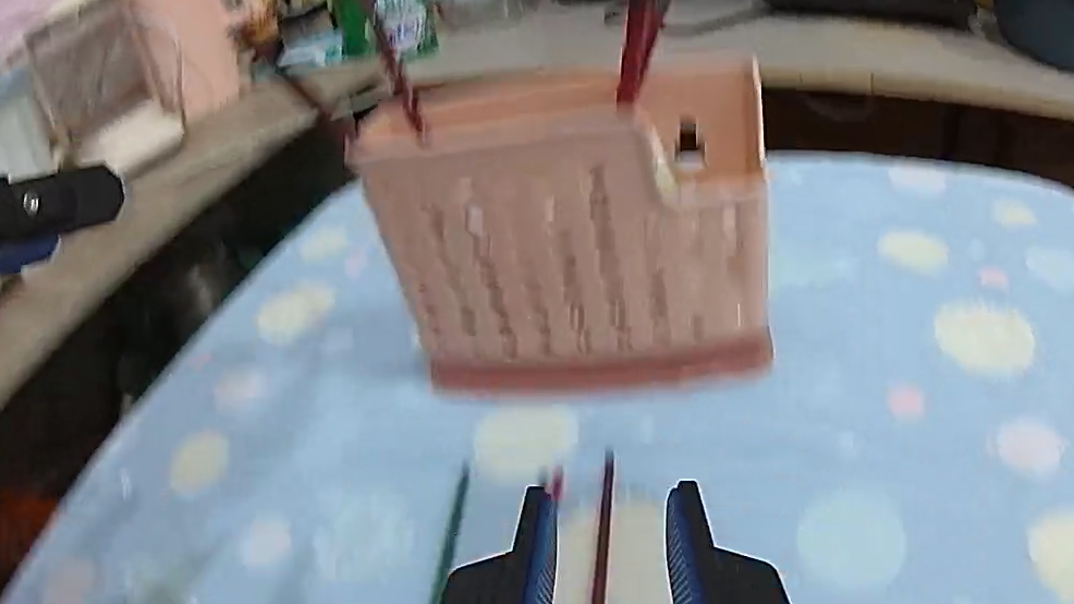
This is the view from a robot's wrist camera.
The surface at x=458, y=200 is 12 cm above the work surface.
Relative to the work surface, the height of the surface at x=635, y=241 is 9 cm.
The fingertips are 13 cm off the work surface.
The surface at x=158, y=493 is 0 cm above the work surface.
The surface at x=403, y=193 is 12 cm above the work surface.
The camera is 24 cm above the work surface.
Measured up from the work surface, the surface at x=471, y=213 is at 11 cm.
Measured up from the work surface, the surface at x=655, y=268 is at 7 cm.
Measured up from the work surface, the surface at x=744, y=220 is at 9 cm.
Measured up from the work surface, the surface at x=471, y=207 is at 11 cm.
